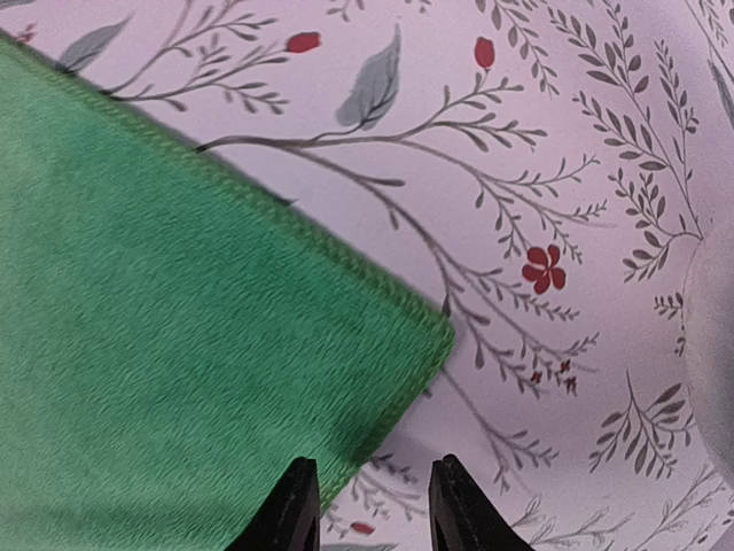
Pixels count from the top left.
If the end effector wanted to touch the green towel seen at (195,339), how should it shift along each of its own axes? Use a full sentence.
To touch the green towel, the robot must shift its gripper 50 mm to the left, 27 mm up and 22 mm forward.

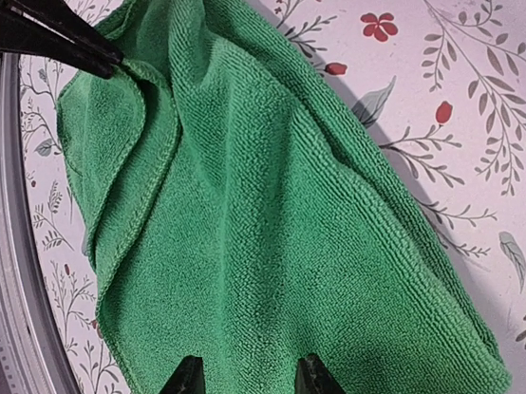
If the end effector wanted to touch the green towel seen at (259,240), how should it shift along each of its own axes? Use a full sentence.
To touch the green towel, the robot must shift its gripper 4 mm to the right, 27 mm up and 35 mm forward.

